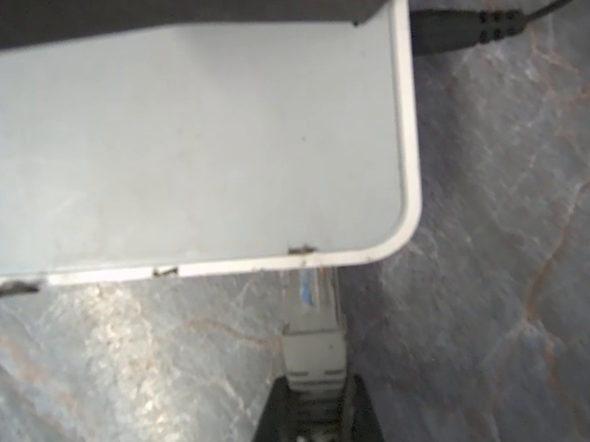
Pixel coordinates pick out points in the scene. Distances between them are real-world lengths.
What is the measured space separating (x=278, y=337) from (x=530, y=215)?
64 mm

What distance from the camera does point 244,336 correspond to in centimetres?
10.5

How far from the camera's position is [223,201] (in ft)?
0.263

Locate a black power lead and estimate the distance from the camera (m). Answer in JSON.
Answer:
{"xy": [467, 27], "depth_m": 0.081}

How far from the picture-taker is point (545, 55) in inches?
3.53

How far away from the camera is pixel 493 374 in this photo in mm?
101

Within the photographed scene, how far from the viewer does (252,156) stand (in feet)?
0.258

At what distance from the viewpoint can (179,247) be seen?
3.24 inches

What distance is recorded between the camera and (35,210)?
0.084 m

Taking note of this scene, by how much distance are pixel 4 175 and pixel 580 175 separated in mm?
122

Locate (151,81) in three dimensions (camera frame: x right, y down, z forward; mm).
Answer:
(-27, -25, 78)

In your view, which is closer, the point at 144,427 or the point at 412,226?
the point at 412,226

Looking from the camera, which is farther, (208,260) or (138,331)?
(138,331)

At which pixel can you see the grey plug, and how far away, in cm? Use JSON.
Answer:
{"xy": [313, 349], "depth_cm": 8.7}

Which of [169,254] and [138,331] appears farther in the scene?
[138,331]

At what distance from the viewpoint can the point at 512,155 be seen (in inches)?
3.69

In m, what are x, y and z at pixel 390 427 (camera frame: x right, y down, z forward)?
(0.023, 0.045, 0.105)

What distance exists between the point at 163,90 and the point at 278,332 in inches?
2.29

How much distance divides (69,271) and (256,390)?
5.0cm

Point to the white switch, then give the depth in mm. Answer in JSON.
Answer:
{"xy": [147, 150], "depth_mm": 80}
